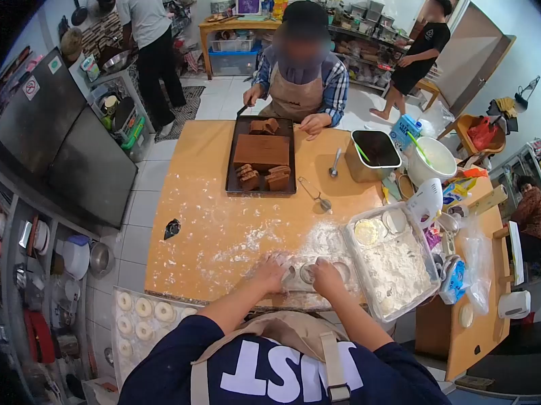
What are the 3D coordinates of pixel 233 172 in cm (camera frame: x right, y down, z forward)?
(-12.8, -10.5, 70.7)

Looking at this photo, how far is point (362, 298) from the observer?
568 mm

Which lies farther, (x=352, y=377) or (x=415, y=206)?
(x=415, y=206)

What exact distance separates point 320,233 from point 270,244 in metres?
0.167

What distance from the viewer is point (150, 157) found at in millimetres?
1571

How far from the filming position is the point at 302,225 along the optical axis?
66.7cm

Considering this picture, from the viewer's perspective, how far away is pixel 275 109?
38.34 inches

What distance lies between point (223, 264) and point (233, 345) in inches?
15.63

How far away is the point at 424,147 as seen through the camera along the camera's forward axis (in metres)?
0.720

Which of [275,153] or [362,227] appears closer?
[362,227]

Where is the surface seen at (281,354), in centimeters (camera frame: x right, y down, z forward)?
(1.1, 20.0, 22.1)

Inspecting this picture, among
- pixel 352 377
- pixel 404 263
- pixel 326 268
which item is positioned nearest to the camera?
pixel 352 377

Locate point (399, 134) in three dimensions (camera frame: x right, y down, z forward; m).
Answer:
(0.533, -0.291, 0.713)

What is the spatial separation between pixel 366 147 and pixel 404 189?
239 mm

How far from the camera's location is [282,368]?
0.652 feet

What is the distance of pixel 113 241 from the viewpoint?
1.257 m

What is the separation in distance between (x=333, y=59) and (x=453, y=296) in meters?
1.061

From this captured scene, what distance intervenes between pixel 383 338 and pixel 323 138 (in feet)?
2.462

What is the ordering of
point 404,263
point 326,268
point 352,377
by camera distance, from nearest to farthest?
point 352,377, point 326,268, point 404,263

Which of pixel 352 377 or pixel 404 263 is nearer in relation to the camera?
pixel 352 377

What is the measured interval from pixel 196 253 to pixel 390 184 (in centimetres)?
75.6

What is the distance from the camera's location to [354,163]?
0.766 meters

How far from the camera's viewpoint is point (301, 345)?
236mm
